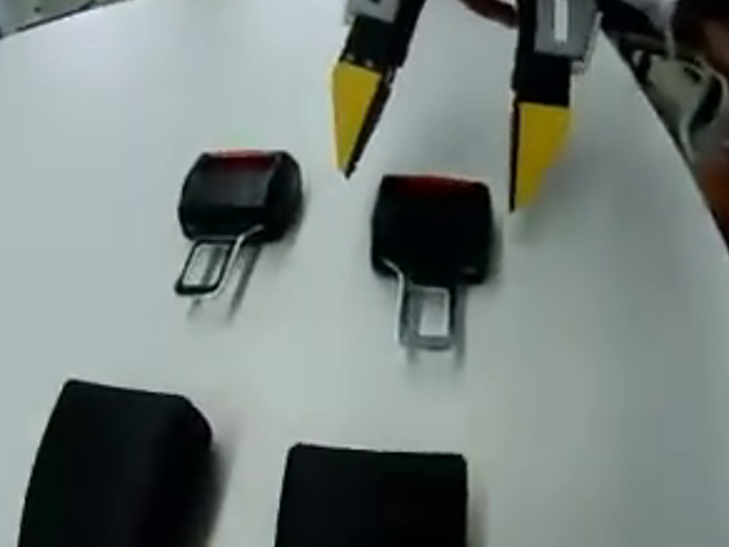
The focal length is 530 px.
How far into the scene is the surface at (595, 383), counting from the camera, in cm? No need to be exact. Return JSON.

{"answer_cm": 19}

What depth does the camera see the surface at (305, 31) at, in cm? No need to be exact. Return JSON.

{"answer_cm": 44}

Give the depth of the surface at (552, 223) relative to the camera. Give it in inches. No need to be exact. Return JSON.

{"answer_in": 10}

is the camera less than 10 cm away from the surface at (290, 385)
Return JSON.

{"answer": false}

